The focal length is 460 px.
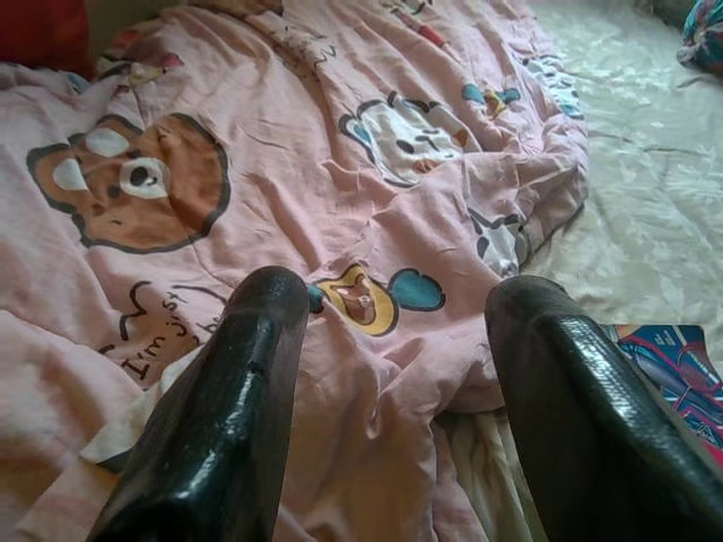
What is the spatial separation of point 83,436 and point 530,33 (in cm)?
98.4

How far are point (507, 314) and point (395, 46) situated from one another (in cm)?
76.1

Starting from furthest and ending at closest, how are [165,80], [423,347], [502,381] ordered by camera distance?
1. [165,80]
2. [423,347]
3. [502,381]

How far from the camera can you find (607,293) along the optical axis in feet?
1.59

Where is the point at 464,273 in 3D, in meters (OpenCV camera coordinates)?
(0.085, 0.004, 0.376)

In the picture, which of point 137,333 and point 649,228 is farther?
point 649,228

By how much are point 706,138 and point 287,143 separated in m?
0.72

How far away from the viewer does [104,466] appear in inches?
10.16

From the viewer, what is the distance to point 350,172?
51.4cm

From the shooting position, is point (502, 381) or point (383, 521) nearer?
point (502, 381)

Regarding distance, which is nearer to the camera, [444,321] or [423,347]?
[423,347]

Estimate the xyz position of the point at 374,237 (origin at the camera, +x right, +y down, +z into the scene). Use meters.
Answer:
(0.011, -0.029, 0.415)

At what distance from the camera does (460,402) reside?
1.084ft

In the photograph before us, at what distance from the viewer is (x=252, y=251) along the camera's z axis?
0.42 m

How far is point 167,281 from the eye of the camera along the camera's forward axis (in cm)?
38.1

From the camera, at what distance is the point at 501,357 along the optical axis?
0.322 ft

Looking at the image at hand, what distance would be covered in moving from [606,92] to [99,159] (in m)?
0.82

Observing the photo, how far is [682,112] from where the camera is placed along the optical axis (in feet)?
2.66

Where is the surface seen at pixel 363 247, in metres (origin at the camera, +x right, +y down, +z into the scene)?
(0.001, -0.019, 0.407)

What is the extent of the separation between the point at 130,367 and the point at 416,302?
22.5cm

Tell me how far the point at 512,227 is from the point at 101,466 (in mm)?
398

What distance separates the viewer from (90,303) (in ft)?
1.16

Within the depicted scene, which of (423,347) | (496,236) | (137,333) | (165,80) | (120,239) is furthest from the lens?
(165,80)
